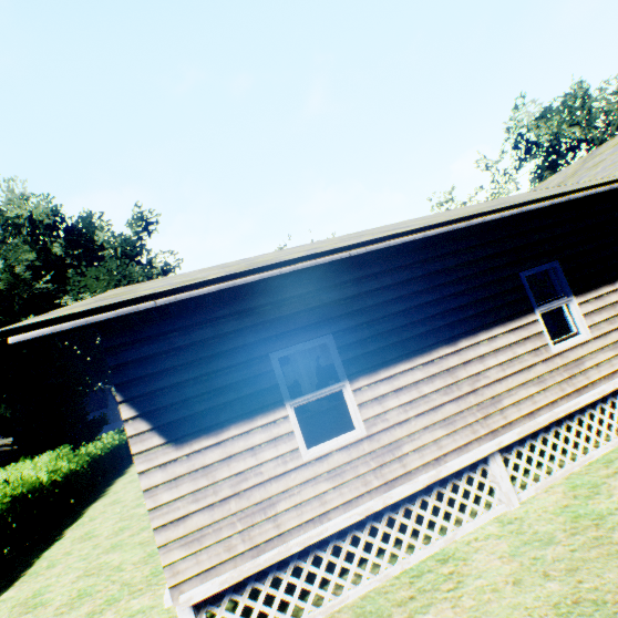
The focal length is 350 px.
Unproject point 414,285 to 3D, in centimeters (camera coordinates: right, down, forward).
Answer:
(180, -40, 616)

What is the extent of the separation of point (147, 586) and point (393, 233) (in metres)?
8.26

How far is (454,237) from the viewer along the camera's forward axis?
640 cm

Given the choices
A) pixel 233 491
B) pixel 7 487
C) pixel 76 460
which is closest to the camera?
pixel 233 491

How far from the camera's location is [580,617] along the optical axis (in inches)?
142

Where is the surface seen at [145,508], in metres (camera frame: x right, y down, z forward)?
(-6.04, 7.40, 12.68)

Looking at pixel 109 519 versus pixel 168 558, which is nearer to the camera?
pixel 168 558

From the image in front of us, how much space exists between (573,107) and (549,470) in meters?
81.7

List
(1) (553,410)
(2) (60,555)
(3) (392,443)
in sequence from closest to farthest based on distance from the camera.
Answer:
(3) (392,443), (1) (553,410), (2) (60,555)

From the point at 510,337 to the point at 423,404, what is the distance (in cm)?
218

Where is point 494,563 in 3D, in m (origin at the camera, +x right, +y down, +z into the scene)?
(2.44, 3.36, 4.69)

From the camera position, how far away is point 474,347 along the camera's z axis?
6215 mm

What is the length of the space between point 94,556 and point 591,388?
12.8m

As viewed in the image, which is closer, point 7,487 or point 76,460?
point 7,487

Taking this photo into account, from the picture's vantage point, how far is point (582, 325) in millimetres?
7033

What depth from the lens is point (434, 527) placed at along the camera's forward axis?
5396 mm

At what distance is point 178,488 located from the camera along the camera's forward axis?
4.47 m

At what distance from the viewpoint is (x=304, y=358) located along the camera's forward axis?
51.3 feet

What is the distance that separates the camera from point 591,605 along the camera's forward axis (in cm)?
369

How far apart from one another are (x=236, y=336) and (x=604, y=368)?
272 inches

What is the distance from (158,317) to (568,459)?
23.7 ft

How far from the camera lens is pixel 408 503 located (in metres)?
5.37

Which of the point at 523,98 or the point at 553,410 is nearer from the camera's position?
the point at 553,410
